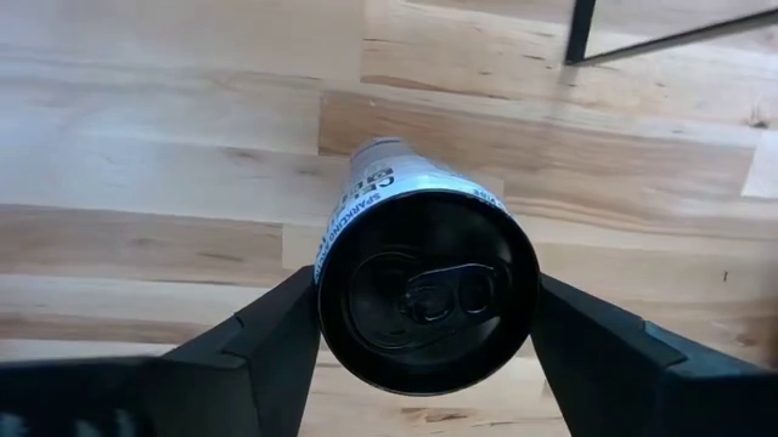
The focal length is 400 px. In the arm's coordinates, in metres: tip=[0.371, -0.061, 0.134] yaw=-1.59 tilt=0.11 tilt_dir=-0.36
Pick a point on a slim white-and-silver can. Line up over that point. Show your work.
Slim white-and-silver can: pixel (424, 285)
Where the gripper would land: (437, 286)
Gap right in the image ≈ -0.005 m
Gap up in the image ≈ 0.006 m
Image right, in the arm's axes = (cos(yaw), sin(yaw)) = (cos(-1.59), sin(-1.59)) = (-0.019, -1.000)
Image up, in the arm's axes = (-sin(yaw), cos(yaw)) = (1.000, -0.019)
Move = gap right × image right + gap up × image up = -0.005 × (-0.019, -1.000) + 0.006 × (1.000, -0.019) = (0.006, 0.005) m
New position = tip + move = (0.371, -0.061) + (0.006, 0.005) = (0.377, -0.056) m
Length of the move = √(0.006² + 0.005²) = 0.008 m
Lined up before the move (within 0.02 m)? 0.008 < 0.02, so yes
